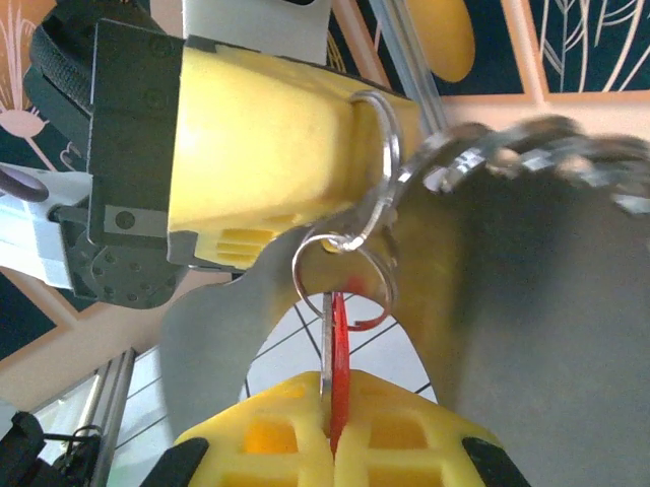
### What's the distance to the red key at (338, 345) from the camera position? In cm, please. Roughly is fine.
About 7 centimeters.

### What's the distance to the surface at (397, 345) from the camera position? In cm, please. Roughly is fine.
About 44 centimeters.

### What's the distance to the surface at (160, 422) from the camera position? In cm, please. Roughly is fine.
About 53 centimeters.

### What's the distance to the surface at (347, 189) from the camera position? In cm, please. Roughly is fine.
About 6 centimeters.

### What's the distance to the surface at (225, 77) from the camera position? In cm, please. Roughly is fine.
About 7 centimeters.

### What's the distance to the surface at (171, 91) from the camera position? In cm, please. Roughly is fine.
About 12 centimeters.

